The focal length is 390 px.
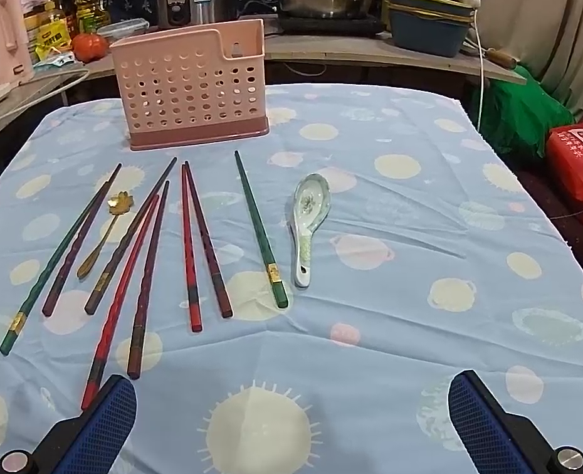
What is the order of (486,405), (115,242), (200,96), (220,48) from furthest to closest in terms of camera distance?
(200,96) → (220,48) → (115,242) → (486,405)

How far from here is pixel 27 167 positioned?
47.6cm

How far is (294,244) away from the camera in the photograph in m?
0.323

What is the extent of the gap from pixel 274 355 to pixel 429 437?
0.360 feet

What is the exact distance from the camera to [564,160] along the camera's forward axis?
2.760ft

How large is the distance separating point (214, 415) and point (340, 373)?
3.17 inches

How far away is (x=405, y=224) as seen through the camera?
342 mm

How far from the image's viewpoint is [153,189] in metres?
0.393

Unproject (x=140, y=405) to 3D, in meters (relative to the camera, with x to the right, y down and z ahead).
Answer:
(-0.094, 0.102, 0.210)

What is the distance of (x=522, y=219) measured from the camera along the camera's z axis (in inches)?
13.81

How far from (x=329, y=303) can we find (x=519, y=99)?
3.160ft

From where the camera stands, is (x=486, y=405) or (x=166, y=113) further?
(x=166, y=113)

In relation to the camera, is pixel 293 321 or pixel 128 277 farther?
pixel 128 277

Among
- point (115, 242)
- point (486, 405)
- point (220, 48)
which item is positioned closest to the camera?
point (486, 405)

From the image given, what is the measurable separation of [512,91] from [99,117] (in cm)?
99.7

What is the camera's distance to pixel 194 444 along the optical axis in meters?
0.191

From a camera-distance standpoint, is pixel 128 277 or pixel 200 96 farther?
pixel 200 96

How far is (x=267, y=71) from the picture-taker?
0.891 meters

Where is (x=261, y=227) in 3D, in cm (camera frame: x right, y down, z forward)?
(-2.6, -0.9, 33.6)

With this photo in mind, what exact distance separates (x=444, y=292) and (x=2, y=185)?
571mm

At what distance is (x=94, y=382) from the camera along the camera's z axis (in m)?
0.217

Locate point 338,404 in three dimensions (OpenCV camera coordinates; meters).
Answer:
(0.028, 0.097, 0.211)

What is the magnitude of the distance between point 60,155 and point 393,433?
21.73 inches
